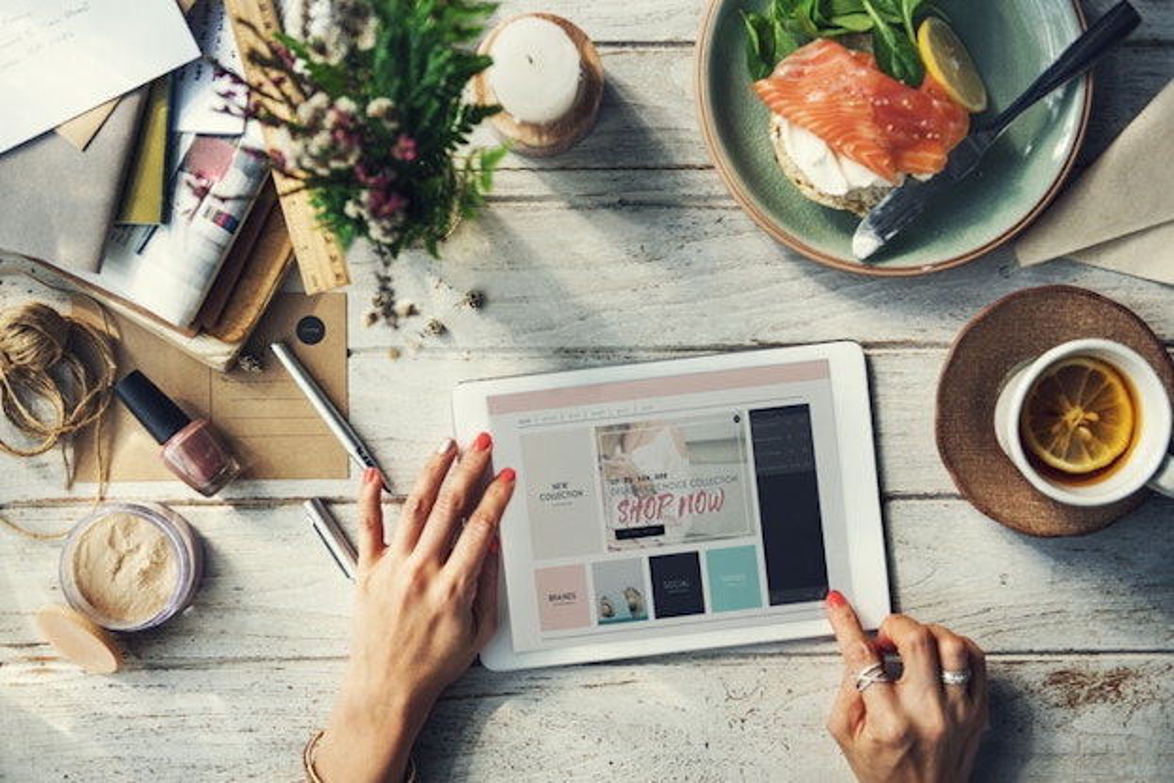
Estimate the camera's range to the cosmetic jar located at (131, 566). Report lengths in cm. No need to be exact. 84 centimeters
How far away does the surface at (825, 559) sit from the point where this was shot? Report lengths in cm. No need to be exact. 83 centimeters
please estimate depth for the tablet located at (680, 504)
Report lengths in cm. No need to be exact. 84 centimeters
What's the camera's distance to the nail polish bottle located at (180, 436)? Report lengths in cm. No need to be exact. 81 centimeters
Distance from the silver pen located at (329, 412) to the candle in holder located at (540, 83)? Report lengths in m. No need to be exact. 0.22 meters
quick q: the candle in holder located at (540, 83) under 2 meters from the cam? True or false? true
